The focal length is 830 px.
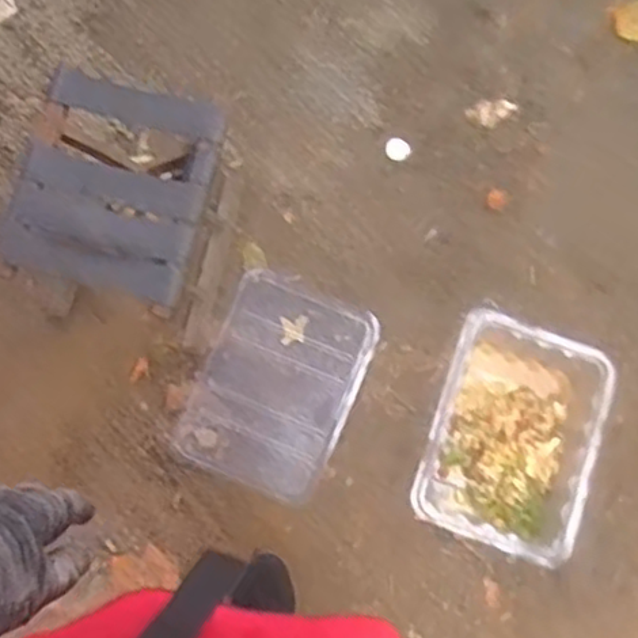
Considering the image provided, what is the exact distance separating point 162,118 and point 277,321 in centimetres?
35.9

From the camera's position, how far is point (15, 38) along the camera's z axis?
1.41 metres

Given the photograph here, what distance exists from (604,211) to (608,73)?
24.8cm

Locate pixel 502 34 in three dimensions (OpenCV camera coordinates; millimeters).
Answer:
(319, -494, 1458)

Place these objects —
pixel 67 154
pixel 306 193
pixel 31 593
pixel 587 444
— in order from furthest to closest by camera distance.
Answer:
pixel 306 193, pixel 587 444, pixel 67 154, pixel 31 593

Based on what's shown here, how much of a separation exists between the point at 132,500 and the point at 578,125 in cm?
96.8

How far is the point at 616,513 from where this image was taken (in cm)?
132.2

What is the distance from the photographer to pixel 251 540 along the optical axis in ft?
4.21

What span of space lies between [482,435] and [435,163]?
1.514ft

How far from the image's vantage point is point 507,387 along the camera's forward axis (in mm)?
1309

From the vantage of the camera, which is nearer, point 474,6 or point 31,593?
point 31,593

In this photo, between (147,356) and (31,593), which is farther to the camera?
(147,356)

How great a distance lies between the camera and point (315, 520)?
129.2 centimetres

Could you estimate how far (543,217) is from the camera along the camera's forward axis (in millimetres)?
1413

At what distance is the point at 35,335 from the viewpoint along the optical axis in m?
1.32

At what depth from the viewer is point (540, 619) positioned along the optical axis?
1290 mm

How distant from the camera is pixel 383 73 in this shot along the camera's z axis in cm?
145.1

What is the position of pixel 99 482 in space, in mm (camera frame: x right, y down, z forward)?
(-340, 253, 1283)

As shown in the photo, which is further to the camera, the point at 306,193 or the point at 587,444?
the point at 306,193

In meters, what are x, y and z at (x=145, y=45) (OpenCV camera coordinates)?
(-0.299, -0.473, 1.425)

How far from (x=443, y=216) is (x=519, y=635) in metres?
0.67

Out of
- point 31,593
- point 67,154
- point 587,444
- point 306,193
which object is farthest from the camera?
point 306,193

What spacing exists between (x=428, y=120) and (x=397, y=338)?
0.39m
